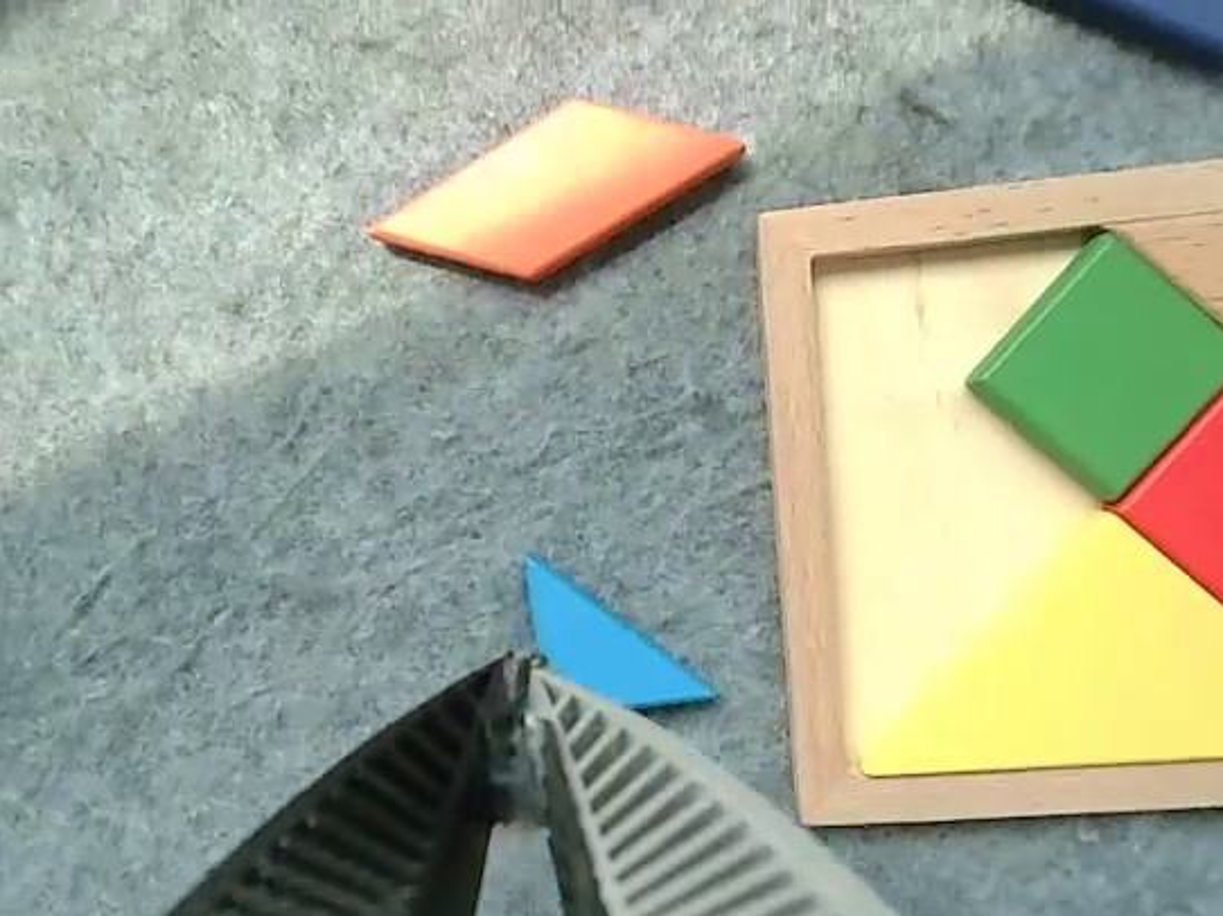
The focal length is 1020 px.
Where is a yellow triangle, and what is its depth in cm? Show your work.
Position in the image: (1113, 664)
Endpoints: (1069, 539), (1081, 764)
Size in the image = sqrt((1081 - 1069)^2 + (764 - 539)^2) = 225 px
Real size ≈ 4.3 cm
Depth = focal length * real size / size in the image = 1020 * 4.3 / 225 = 19.5 cm
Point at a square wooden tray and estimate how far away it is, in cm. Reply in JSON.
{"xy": [887, 292], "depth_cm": 19.7}
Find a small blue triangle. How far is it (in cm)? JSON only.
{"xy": [592, 650], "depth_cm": 20.5}
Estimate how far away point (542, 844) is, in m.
0.219
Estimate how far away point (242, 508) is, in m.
0.220
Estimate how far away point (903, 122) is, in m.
0.196
